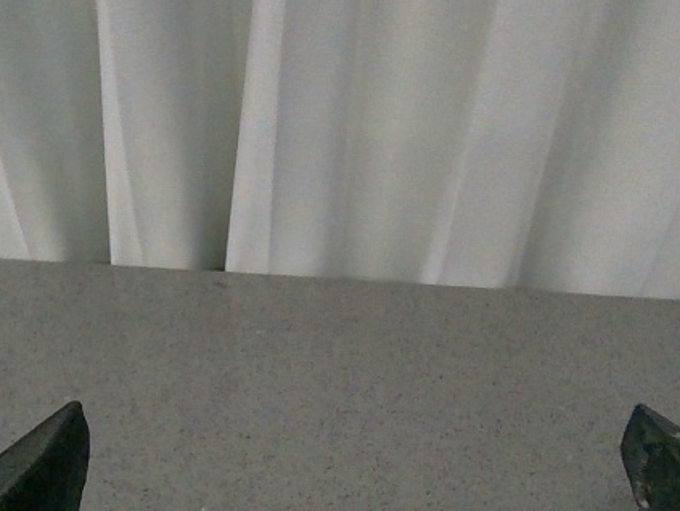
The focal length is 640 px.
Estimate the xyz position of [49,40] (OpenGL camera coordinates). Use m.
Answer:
(-0.264, 0.194, -0.571)

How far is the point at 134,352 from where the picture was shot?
21.14 inches

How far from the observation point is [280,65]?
0.55 meters

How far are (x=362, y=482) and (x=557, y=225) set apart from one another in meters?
0.35

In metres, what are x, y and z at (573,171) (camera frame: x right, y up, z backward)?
(0.218, 0.078, -0.625)

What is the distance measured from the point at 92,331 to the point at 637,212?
51.5cm

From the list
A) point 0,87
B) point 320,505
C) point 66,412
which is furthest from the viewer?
point 0,87

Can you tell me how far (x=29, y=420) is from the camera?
0.45 m

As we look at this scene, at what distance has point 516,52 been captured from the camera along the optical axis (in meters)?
0.55

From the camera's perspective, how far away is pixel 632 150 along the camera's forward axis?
59.5cm

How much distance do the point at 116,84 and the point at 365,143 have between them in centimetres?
23.1

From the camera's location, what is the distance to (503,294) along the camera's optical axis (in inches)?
26.10

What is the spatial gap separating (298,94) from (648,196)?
0.33m

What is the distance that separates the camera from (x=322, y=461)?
43.9cm

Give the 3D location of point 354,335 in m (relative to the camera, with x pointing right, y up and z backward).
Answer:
(0.012, -0.072, -0.581)

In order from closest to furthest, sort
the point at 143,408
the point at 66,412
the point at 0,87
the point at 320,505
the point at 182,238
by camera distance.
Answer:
1. the point at 66,412
2. the point at 320,505
3. the point at 143,408
4. the point at 0,87
5. the point at 182,238

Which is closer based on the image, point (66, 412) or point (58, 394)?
point (66, 412)

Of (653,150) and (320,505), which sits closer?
(320,505)

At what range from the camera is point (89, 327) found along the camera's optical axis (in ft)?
1.86

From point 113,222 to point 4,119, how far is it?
0.14 m

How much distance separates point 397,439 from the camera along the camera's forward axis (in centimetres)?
46.4

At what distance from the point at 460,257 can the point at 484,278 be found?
0.04m

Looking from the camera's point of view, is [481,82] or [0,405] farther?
[481,82]
